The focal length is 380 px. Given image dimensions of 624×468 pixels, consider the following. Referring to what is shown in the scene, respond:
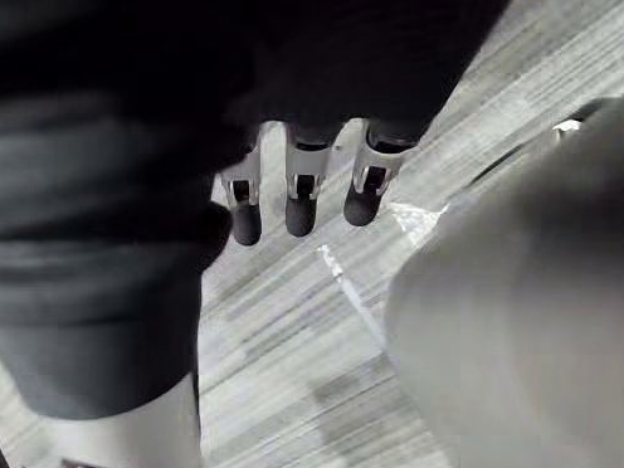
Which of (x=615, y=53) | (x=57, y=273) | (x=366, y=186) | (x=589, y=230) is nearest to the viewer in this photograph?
(x=57, y=273)

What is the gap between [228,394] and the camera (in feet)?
2.31

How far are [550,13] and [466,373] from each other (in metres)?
0.58

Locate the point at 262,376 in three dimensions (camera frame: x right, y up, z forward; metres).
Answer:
(-0.093, -0.266, 0.681)

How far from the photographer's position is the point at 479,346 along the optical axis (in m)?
0.17

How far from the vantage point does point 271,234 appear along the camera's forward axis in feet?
2.23

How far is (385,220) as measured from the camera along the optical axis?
0.62m

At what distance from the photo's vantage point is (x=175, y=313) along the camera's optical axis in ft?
0.20

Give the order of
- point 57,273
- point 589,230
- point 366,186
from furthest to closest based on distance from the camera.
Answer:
point 366,186
point 589,230
point 57,273

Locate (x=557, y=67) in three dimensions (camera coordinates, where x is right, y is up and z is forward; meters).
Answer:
(0.331, 0.223, 0.556)

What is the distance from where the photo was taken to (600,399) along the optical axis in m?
0.11

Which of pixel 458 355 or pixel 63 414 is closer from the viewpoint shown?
pixel 63 414

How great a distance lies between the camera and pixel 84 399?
0.188 ft

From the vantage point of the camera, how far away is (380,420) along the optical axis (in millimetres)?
614

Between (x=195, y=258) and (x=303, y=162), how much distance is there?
9.8 centimetres

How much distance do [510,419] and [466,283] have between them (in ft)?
0.20

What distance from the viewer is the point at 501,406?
156 mm

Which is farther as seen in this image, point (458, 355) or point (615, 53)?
point (615, 53)

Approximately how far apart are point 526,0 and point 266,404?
749 mm

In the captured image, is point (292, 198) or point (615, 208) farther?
point (292, 198)

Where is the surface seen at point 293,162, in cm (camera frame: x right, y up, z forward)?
(-0.7, 2.8, 15.2)

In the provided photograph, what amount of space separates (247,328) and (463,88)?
1.724ft

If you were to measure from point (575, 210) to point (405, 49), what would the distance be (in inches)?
4.77
